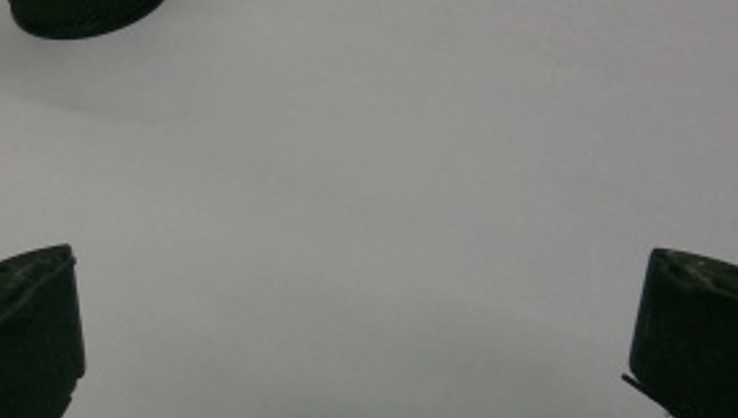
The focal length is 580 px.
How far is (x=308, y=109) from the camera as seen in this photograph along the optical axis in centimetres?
22.9

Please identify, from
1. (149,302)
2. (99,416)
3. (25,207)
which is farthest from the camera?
(25,207)

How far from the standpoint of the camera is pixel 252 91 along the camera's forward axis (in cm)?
23.7

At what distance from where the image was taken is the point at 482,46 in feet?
0.838

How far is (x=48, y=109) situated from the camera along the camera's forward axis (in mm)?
231

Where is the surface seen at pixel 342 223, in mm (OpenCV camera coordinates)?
(-9, 5, 191)

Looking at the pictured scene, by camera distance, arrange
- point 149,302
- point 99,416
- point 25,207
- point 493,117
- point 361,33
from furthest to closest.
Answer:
point 361,33, point 493,117, point 25,207, point 149,302, point 99,416

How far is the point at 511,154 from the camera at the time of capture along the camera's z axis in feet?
0.698

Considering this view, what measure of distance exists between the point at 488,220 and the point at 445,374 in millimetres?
57

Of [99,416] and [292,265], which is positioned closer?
[99,416]

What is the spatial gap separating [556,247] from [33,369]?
15.5 centimetres

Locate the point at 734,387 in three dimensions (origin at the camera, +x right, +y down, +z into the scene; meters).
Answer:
(0.045, 0.022, 0.076)

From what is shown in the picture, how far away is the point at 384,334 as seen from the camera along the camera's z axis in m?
0.165

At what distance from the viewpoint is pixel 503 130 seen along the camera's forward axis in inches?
8.67

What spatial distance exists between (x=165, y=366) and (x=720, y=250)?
0.555 feet

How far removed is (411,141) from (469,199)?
0.034 metres

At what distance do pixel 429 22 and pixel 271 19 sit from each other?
0.074m

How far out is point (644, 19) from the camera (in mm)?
266

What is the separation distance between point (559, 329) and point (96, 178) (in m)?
0.166

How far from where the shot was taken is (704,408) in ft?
0.262

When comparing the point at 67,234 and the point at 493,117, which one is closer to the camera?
the point at 67,234

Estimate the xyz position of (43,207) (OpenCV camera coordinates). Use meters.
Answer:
(-0.117, -0.001, 0.195)

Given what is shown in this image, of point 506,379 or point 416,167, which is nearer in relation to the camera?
point 506,379
